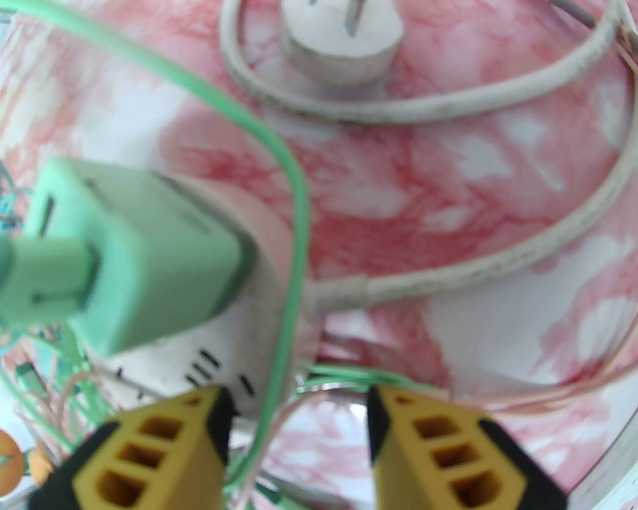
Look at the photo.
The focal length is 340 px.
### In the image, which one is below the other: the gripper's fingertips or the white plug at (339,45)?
the gripper's fingertips

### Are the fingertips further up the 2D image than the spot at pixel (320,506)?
yes

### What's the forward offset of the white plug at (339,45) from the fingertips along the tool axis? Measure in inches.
1.3in

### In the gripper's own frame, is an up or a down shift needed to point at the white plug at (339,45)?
up

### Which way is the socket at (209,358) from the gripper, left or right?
left

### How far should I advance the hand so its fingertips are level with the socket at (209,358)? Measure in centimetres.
1.0cm

